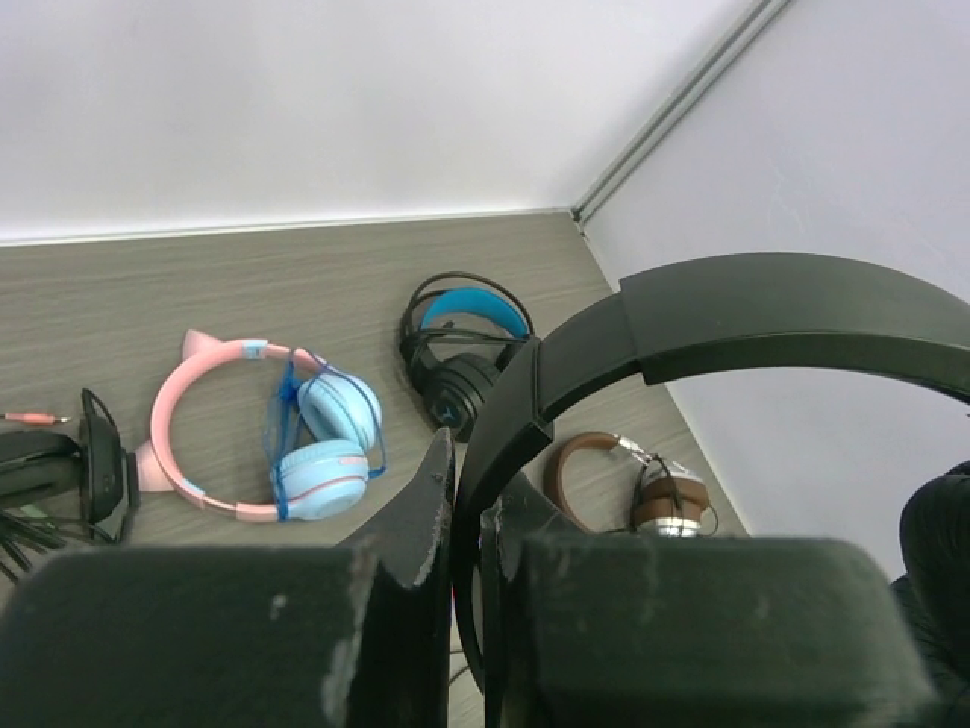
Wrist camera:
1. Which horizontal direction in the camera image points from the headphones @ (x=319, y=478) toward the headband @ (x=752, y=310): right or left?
right
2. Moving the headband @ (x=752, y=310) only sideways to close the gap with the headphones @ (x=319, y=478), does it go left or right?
left
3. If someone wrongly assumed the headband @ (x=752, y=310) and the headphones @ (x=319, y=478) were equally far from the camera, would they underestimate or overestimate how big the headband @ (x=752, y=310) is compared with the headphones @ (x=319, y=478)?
overestimate
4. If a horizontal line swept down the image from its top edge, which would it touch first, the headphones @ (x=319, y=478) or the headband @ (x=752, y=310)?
the headband
